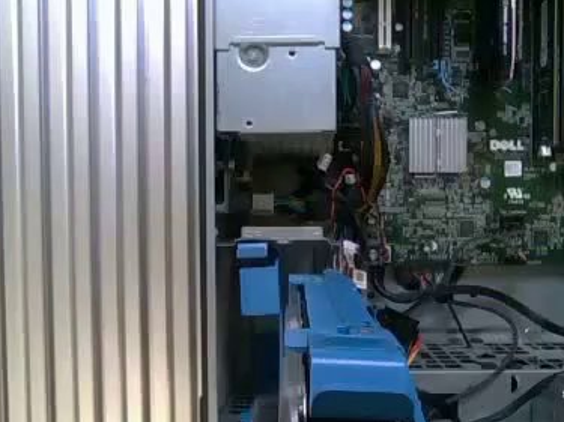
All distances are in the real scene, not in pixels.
what is distance between the spot at pixel x=498, y=359 and the spot at pixel x=460, y=316
A rough figure will do. Reply in plain English. That's roughly 7 centimeters.
Could you check which is nearer to the camera, the spot at pixel x=342, y=338 or the spot at pixel x=468, y=248? Reply in plain English. The spot at pixel x=342, y=338 is closer.
What is the distance between the camera and the spot at pixel x=460, y=316? A rough figure will do. Reply in plain English. 47 centimeters.
